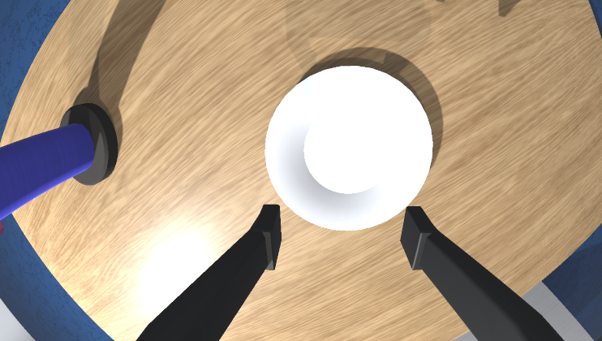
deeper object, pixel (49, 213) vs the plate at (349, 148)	pixel (49, 213)
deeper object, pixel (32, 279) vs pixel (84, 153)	pixel (32, 279)
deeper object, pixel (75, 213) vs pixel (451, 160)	pixel (75, 213)
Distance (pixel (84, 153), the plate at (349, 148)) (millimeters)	258
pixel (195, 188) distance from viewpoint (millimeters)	251
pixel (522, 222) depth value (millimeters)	249
